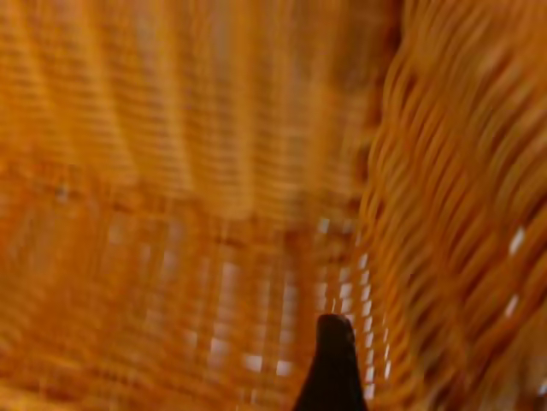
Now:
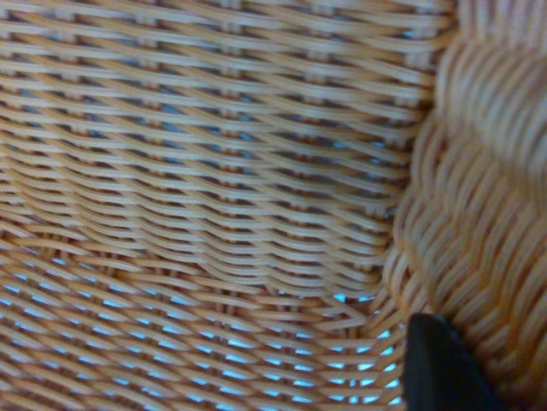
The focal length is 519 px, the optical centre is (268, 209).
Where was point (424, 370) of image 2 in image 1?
on the gripper
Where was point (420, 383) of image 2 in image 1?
on the gripper
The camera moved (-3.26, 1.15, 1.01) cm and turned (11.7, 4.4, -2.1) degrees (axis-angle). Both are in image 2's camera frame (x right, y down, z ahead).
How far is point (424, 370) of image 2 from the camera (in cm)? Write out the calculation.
Match in image 1: it moves with the camera, so can't triangulate
Depth by eye ≈ 10.2 cm
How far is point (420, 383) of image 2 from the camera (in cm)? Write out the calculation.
Match in image 1: it moves with the camera, so can't triangulate
Depth by eye ≈ 10.3 cm
